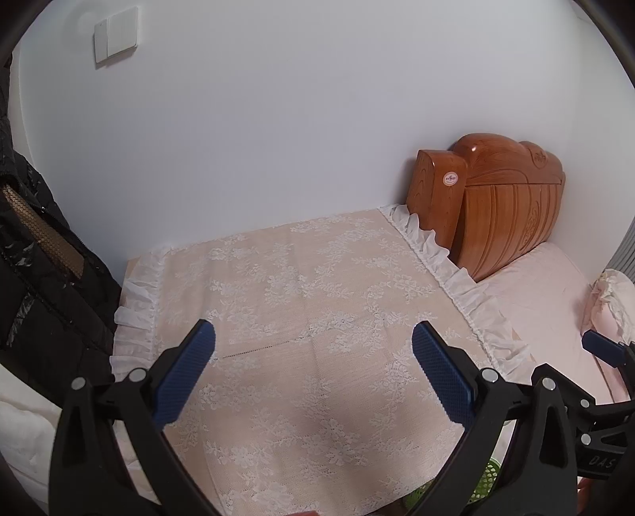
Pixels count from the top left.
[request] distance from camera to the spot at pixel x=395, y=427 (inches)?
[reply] 10.4
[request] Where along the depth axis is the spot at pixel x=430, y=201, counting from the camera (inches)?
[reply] 21.3
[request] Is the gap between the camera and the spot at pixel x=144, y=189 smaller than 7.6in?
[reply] No
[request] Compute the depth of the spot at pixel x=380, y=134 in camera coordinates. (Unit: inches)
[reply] 19.8
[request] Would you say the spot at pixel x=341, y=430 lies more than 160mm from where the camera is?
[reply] Yes
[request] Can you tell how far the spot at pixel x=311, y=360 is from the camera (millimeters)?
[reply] 348
